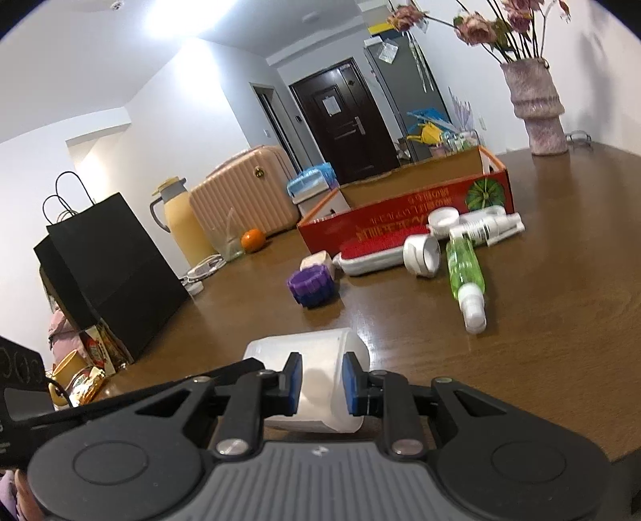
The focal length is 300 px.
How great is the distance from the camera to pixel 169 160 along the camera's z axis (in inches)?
116.13

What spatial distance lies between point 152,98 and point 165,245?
195.5 centimetres

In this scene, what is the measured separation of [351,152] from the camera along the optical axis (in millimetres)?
4598

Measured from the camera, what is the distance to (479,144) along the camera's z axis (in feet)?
5.764

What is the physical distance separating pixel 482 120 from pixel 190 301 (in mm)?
1979

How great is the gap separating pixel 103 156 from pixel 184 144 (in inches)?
63.10

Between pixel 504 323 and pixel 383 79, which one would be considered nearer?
pixel 504 323

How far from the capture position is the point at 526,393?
0.152 m

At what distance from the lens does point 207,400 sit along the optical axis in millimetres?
81

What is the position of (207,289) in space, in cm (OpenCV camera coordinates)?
(-27.1, 0.1, 67.0)

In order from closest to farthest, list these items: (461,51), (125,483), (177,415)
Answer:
(125,483), (177,415), (461,51)

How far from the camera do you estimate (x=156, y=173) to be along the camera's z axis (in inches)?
120.60

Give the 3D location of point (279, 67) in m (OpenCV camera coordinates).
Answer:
(-0.708, -3.716, 3.947)

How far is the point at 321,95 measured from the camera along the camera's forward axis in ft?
13.634

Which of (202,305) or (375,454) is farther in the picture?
(202,305)

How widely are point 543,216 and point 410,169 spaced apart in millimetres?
322

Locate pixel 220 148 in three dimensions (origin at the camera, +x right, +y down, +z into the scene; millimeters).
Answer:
(-1078, -1494, 2774)

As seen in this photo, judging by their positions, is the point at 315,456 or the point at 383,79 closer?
the point at 315,456

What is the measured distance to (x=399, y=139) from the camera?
13.278 ft

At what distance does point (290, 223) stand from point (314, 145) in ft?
14.416

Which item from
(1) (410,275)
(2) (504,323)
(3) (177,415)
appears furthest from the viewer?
(1) (410,275)

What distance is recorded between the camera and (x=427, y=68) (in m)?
2.285

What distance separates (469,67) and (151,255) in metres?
1.912
